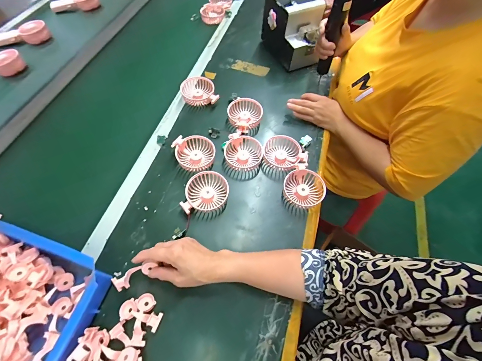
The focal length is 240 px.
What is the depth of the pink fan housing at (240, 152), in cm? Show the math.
Edges: (223, 152), (263, 152)
Actual span ≈ 9.5 cm
Span in the image = 263 − 223 = 40 px
Distance from the camera = focal length × actual span ÷ span in the image = 240 × 9.5 ÷ 40 = 57.0 cm
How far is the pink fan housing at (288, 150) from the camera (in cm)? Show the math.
Edges: (263, 155), (308, 155)
Actual span ≈ 10.6 cm
Span in the image = 308 − 263 = 45 px
Distance from the camera = focal length × actual span ÷ span in the image = 240 × 10.6 ÷ 45 = 56.5 cm
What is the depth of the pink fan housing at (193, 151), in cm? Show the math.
Edges: (171, 147), (215, 147)
Actual span ≈ 10.3 cm
Span in the image = 215 − 171 = 44 px
Distance from the camera = focal length × actual span ÷ span in the image = 240 × 10.3 ÷ 44 = 56.2 cm
